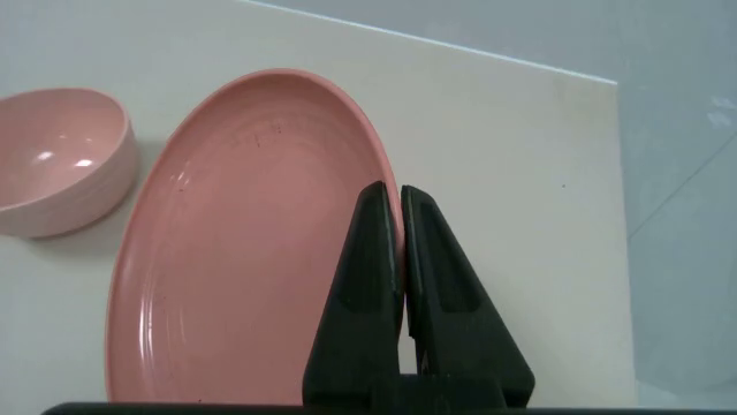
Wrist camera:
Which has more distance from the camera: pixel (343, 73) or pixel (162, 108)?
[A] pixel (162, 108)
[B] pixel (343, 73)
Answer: [B]
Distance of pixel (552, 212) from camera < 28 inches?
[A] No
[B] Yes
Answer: [B]
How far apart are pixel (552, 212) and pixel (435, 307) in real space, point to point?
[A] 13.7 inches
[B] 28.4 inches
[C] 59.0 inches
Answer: [A]
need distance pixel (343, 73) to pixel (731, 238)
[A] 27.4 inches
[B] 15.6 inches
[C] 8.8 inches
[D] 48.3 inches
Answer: [A]
